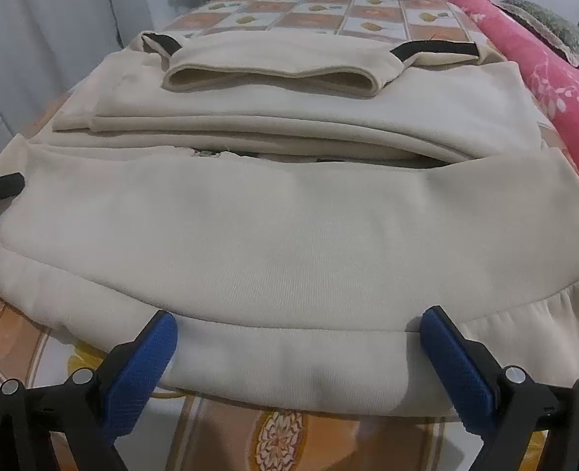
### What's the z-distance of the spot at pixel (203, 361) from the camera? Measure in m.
0.105 m

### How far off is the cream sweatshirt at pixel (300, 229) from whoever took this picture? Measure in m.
0.144 m

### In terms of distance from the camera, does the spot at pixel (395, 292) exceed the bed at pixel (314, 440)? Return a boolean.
true

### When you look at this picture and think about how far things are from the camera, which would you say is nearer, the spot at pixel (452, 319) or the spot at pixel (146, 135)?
the spot at pixel (452, 319)

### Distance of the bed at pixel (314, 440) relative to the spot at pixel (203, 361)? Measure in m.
0.053 m

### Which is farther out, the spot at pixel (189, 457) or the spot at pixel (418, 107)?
the spot at pixel (418, 107)

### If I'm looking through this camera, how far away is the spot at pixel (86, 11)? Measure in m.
0.912 m

